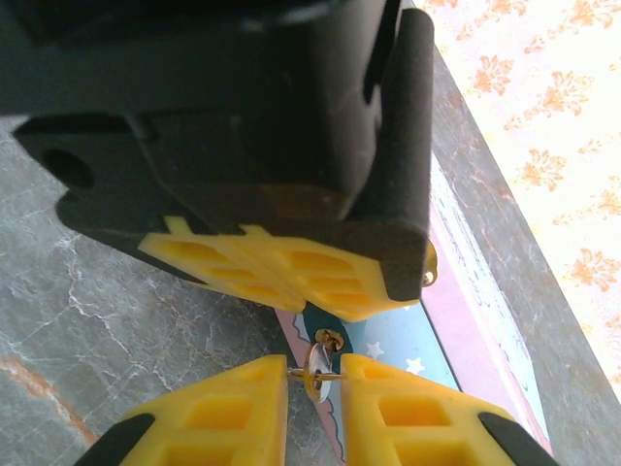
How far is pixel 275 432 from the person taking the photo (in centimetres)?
6.5

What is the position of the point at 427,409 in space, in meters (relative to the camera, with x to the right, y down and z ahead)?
(0.021, 0.034, 0.071)

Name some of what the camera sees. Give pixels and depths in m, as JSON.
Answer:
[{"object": "small silvery key", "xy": [317, 369], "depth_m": 0.096}]

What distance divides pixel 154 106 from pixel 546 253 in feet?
1.901

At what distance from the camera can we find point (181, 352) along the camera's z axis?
0.574 feet

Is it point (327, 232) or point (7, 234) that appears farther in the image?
point (7, 234)

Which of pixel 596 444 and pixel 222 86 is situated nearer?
pixel 222 86

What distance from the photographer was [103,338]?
6.23 inches

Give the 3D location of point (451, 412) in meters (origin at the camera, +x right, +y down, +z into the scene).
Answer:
(0.024, 0.031, 0.065)

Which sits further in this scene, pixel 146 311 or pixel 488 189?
pixel 488 189

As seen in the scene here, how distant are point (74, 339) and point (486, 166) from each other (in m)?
0.468

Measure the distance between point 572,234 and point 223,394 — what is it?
0.543 meters

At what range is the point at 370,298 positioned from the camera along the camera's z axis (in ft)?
0.232

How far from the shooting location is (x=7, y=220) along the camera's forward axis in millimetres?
153

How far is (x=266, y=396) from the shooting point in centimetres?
7.0

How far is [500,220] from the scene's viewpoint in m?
0.440

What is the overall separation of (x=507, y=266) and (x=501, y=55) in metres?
0.285

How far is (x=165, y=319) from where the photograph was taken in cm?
17.6
